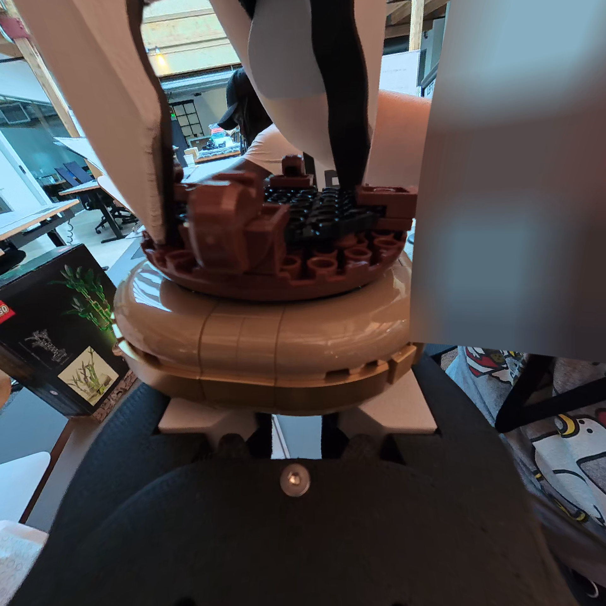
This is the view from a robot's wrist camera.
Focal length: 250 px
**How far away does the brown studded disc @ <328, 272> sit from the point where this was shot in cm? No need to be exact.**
around 5 cm

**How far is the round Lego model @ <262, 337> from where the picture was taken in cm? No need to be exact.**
around 5 cm

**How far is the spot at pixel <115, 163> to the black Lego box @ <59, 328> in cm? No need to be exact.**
around 50 cm

